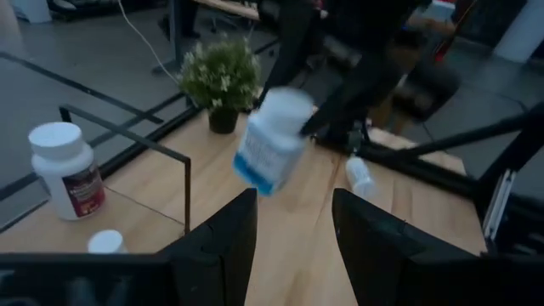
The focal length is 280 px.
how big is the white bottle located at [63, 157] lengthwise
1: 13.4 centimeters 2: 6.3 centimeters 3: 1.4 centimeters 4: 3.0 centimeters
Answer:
1
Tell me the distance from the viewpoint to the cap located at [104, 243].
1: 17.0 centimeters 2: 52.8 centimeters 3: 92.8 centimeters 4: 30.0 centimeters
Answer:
4
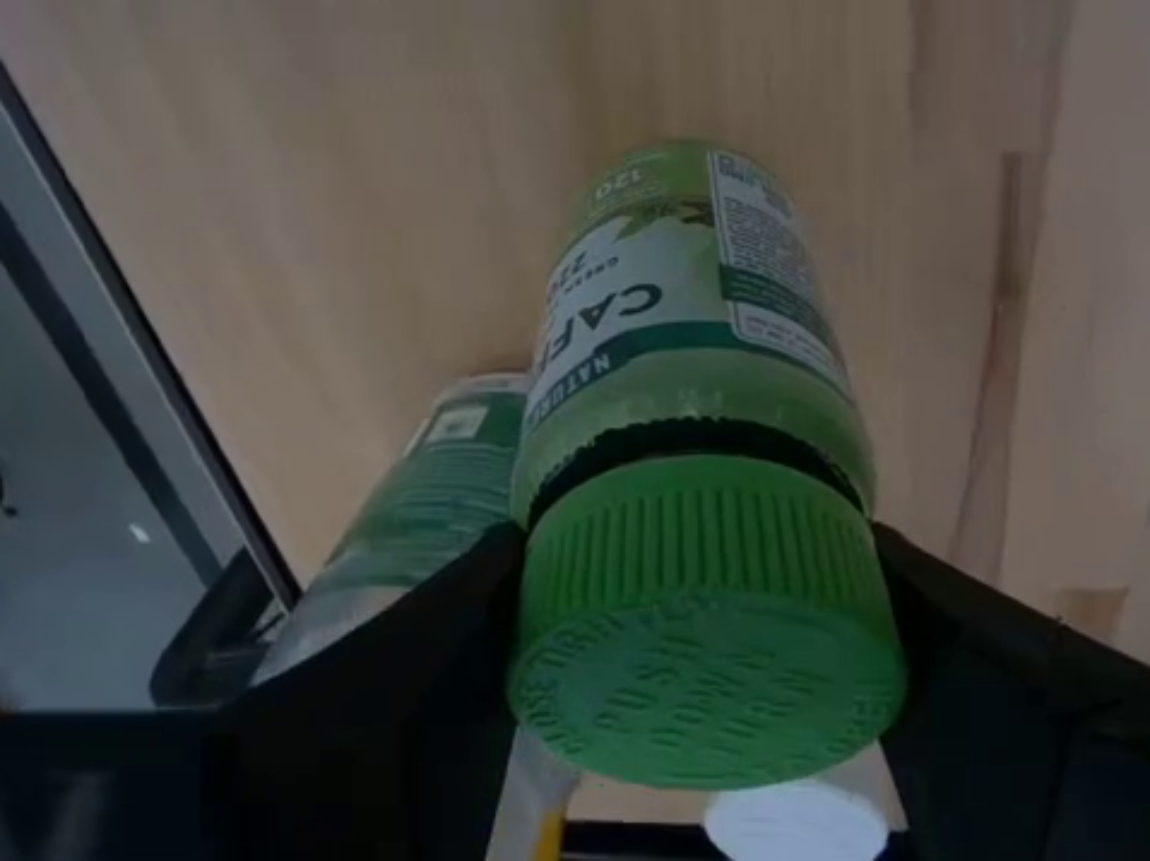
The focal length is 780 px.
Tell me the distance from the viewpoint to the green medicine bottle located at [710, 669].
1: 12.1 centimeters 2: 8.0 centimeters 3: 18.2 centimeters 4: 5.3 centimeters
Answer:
2
